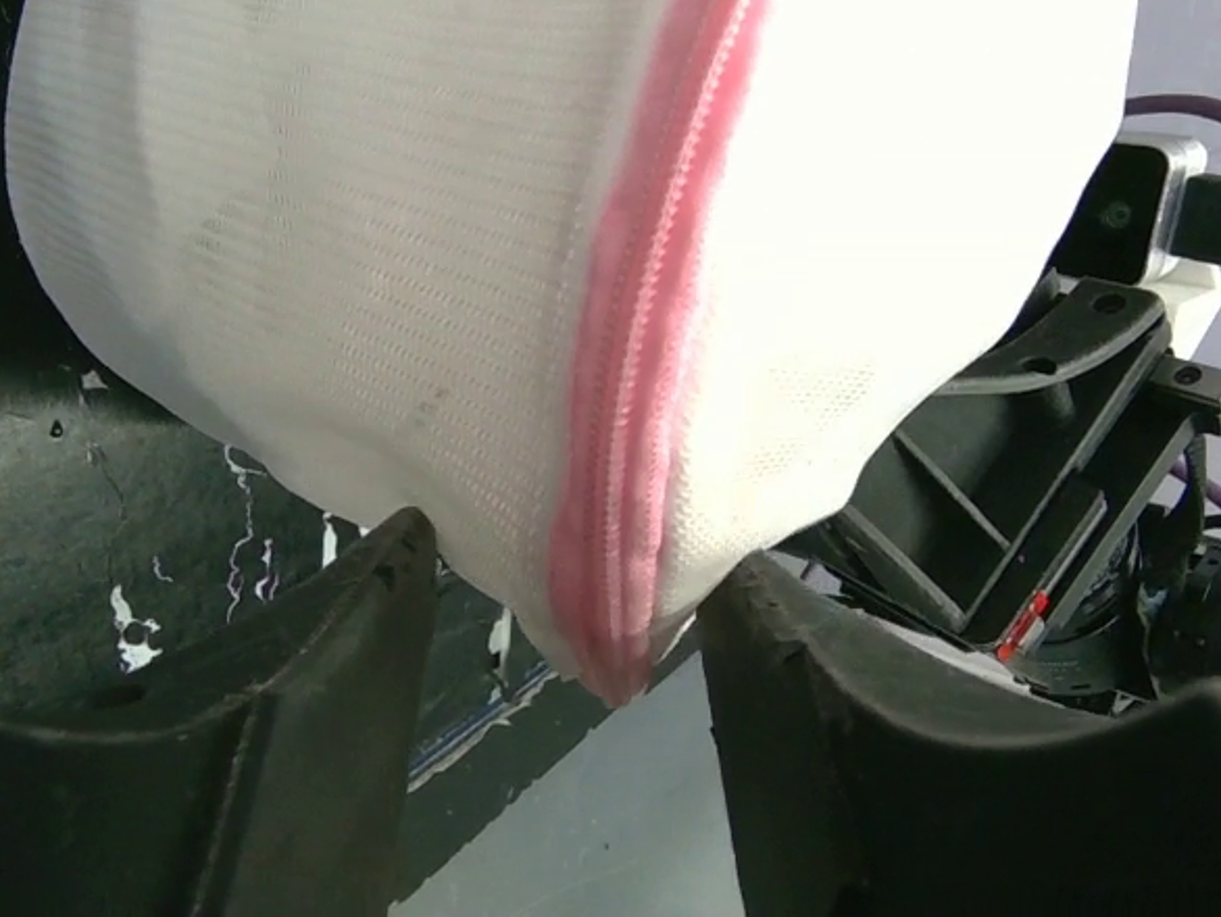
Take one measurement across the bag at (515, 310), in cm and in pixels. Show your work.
Physical size ≈ 17.0 cm
Edges: (61, 310), (1015, 310)
Size in pixels = 1015 - 61 = 954 px
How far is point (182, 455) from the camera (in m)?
0.23
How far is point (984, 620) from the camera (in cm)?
21.7
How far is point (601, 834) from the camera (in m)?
0.48
